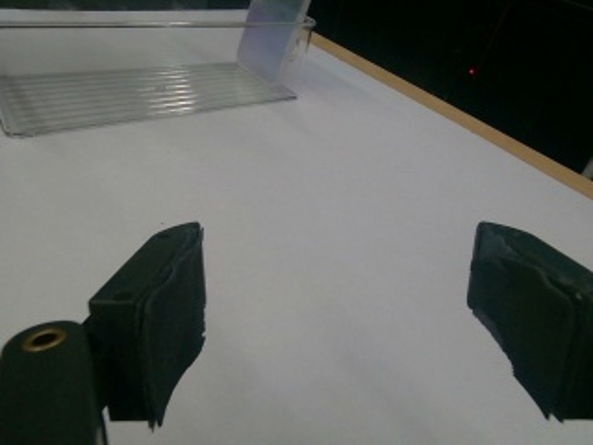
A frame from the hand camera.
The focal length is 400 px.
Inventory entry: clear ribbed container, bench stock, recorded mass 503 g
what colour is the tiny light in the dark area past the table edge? The tiny light is red.
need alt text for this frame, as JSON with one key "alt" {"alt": "Open gripper jaws over a tabletop with a clear ribbed container at the back"}
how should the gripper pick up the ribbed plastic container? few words Grip a rim gently, keep level
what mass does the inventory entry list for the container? The entry lists a mass of 503 g.
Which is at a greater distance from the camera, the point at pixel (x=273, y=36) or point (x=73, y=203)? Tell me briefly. the point at pixel (x=273, y=36)
